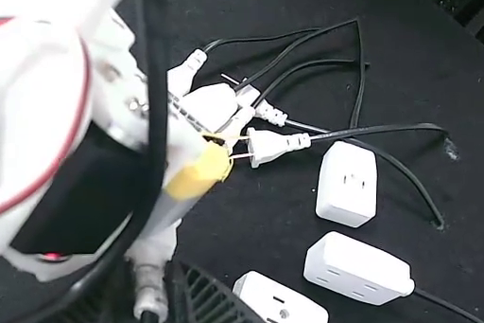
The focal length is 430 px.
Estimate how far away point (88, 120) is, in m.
0.07
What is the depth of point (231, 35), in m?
0.31
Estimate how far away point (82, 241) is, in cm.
9.3
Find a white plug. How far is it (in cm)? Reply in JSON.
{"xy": [343, 265], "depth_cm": 22.4}
